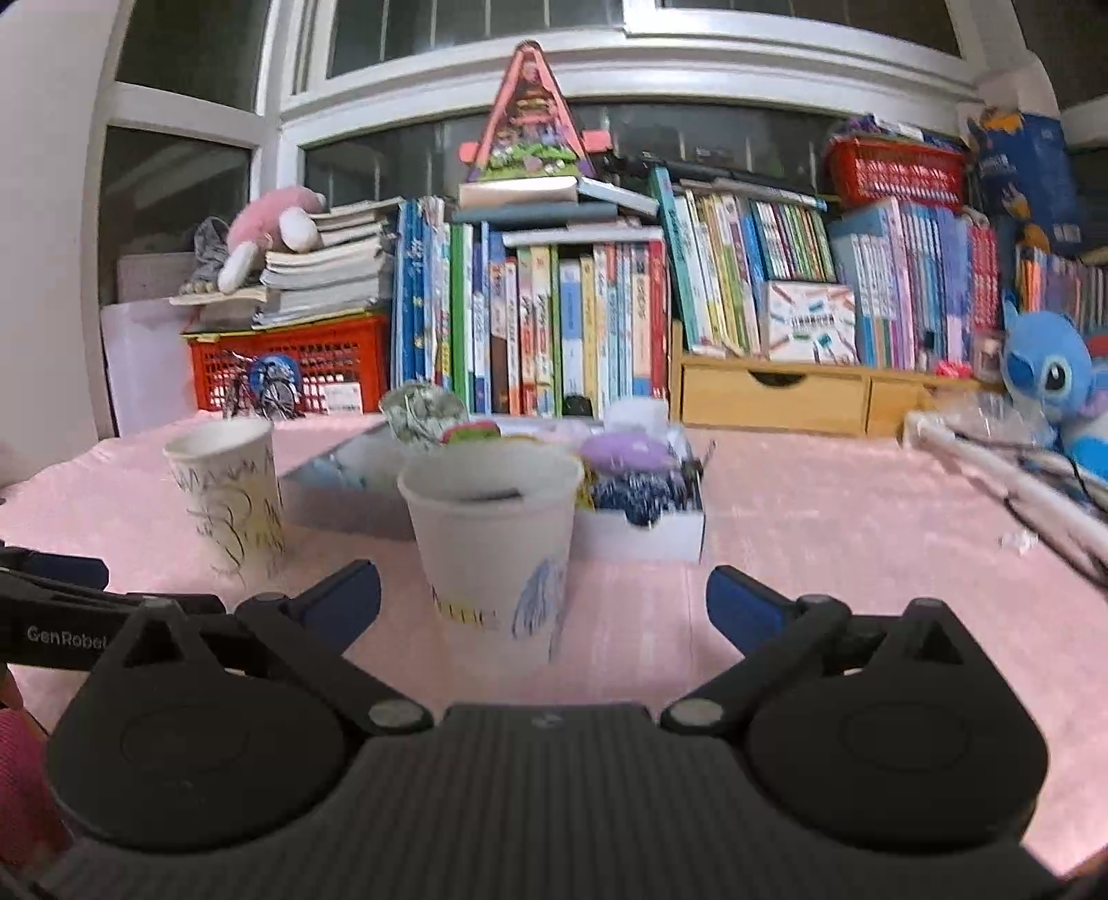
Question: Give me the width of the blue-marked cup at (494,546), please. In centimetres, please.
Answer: 6.1

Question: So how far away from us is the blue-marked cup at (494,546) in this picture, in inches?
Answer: 7.2

